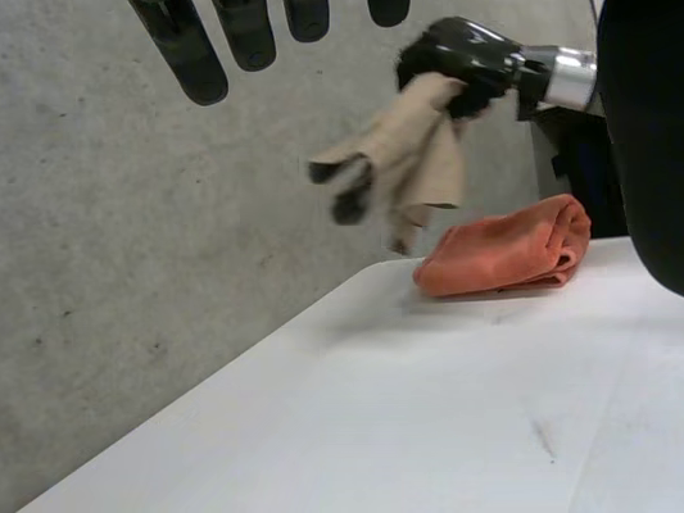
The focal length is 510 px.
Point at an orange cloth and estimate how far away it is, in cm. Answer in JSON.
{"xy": [534, 246], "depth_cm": 60.5}
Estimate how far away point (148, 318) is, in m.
0.658
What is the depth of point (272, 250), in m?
0.828
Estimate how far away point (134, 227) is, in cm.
65.8
